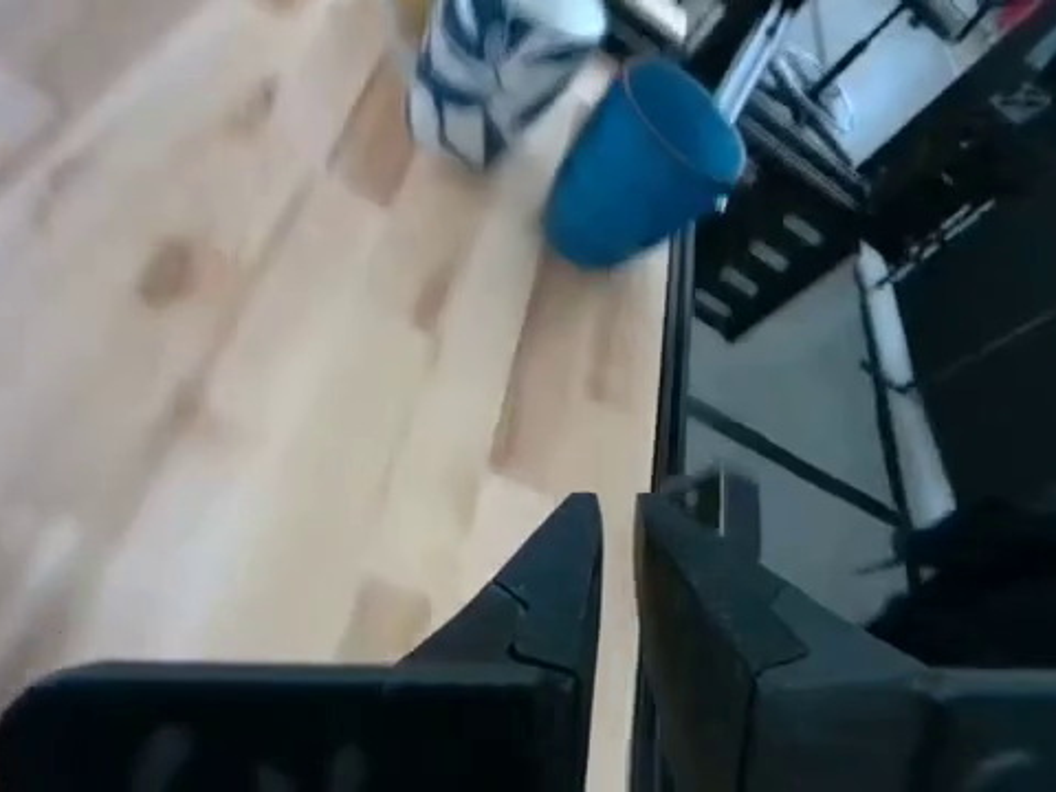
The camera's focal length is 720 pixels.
the blue mug near <654, 161> width (real) = 8 cm
the blue mug near <654, 161> size along longest axis = 13 cm
lens-to-leaf-patterned white mug near <507, 47> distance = 35 cm
